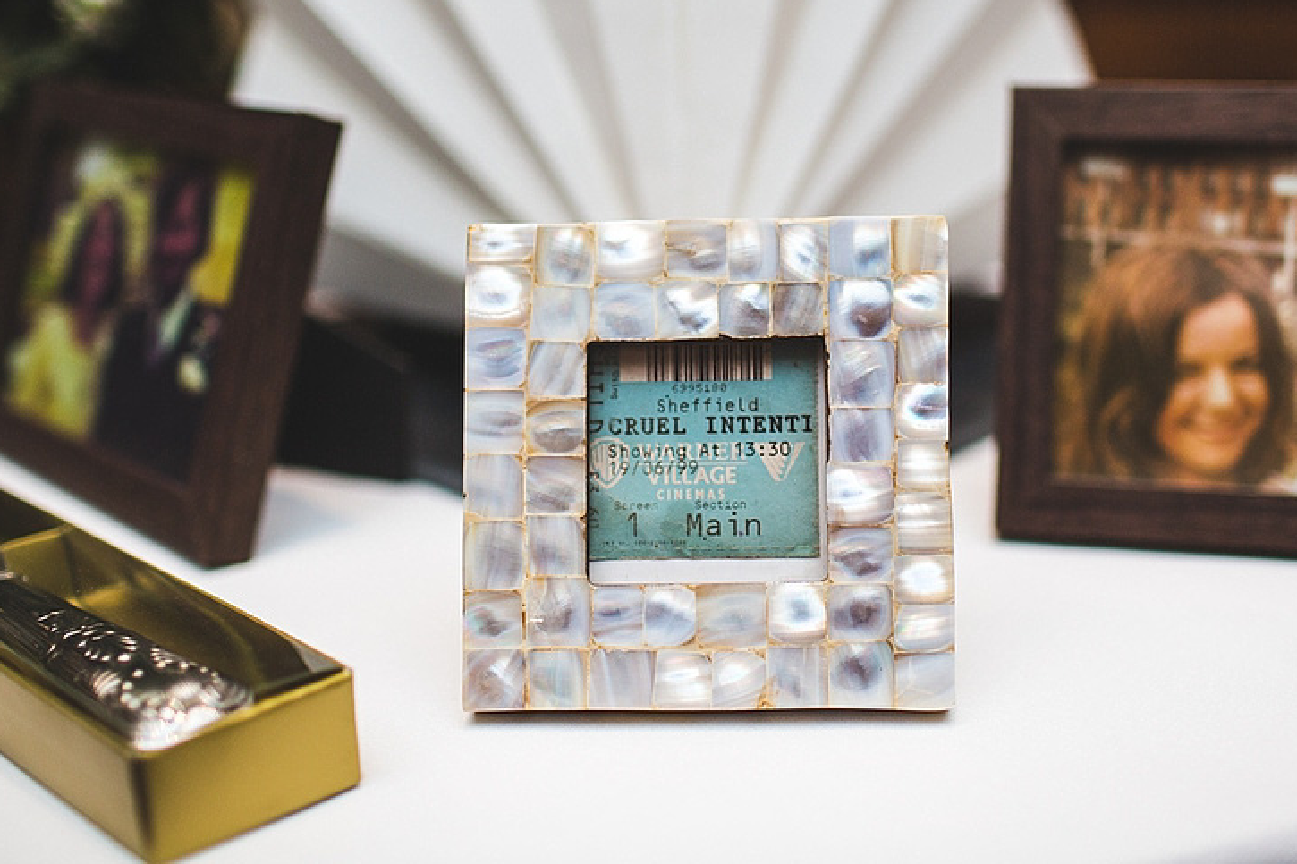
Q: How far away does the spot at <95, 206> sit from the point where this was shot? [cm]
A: That's 60.2 centimeters.
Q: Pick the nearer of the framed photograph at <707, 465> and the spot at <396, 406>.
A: The framed photograph at <707, 465>, by the look of it.
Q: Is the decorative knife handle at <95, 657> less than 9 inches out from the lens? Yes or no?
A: no
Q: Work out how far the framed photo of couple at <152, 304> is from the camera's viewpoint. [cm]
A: About 56.1 centimeters from the camera.
